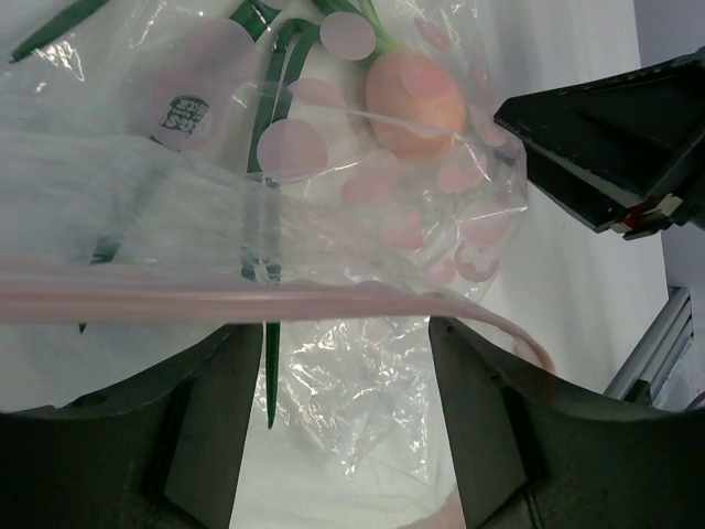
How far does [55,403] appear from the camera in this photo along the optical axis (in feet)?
0.481

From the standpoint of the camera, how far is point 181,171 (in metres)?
0.161

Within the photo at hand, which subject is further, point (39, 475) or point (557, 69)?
point (557, 69)

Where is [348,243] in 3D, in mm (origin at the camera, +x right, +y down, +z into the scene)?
(-3, -13, 211)

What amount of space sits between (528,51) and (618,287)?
0.268 m

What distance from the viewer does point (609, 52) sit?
1.421 ft

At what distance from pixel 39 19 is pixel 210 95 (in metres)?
0.057

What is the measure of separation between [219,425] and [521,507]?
0.068 meters

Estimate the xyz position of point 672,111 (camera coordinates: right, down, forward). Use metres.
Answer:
(0.140, -0.069, 0.187)

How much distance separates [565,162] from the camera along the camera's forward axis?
0.669 ft

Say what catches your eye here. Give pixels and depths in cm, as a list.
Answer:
- pinkish egg-like ball (416, 94): 20.8 cm

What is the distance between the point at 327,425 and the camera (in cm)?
21.8

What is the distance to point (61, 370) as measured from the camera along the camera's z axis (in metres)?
0.148

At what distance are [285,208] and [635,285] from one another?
1.522ft

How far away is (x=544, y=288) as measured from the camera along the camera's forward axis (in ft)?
1.164

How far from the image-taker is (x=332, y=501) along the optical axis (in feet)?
0.725

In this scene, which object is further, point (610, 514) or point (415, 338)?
point (415, 338)

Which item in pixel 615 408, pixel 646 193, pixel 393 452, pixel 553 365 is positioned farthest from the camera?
pixel 553 365
